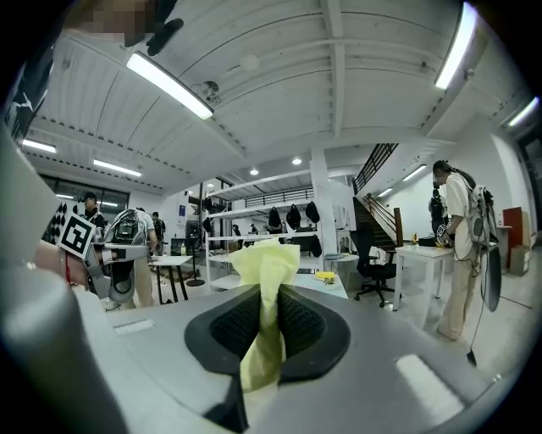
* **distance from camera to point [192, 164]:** 2.754 meters
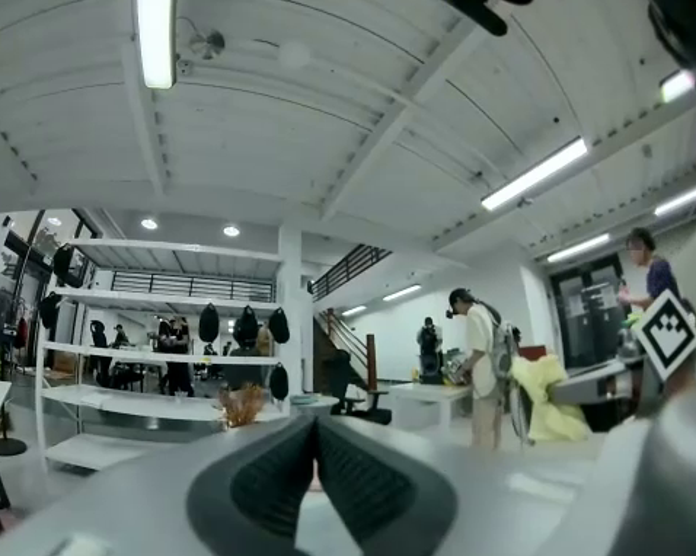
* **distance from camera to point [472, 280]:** 4.214 meters
